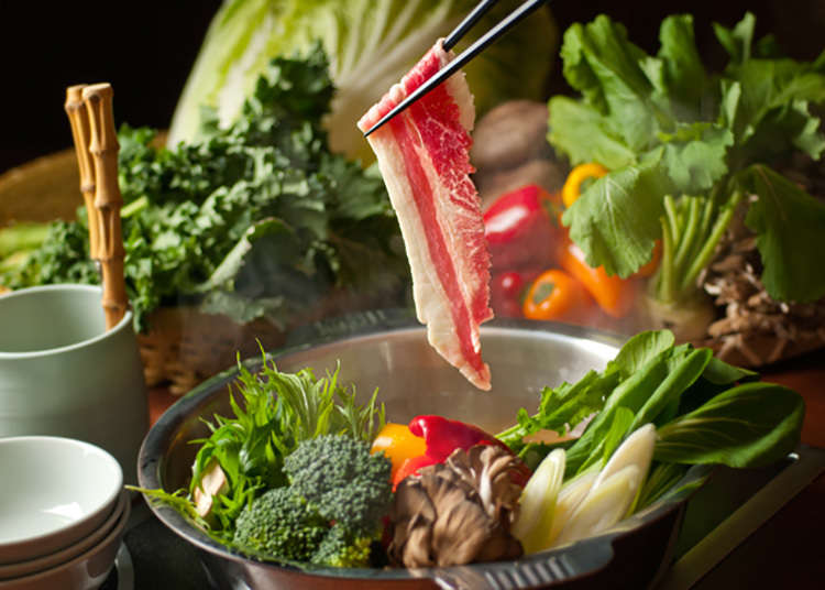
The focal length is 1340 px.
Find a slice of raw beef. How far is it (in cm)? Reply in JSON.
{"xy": [437, 209], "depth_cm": 58.4}
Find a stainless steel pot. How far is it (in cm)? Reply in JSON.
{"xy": [411, 396], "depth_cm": 71.9}
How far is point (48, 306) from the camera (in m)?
0.723
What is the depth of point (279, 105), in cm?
87.2
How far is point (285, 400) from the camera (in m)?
0.611
